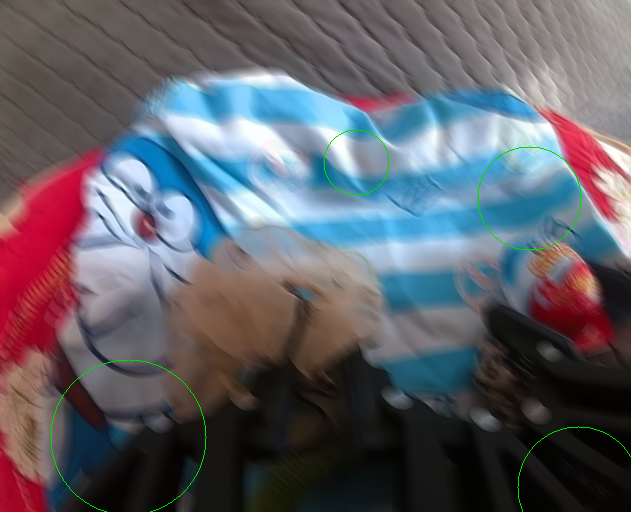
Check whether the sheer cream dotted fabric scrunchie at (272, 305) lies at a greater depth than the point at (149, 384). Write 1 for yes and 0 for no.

0

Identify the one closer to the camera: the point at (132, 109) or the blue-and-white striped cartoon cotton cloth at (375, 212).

The blue-and-white striped cartoon cotton cloth at (375, 212)

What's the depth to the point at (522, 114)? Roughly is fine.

5 inches

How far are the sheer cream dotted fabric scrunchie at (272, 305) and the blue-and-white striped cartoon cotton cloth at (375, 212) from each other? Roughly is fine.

4 inches

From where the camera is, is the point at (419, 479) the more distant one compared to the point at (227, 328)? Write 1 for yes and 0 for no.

0

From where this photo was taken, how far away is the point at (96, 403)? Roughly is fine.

3 inches

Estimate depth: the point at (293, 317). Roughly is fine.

4 inches

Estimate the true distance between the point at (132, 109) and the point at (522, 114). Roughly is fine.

18 inches

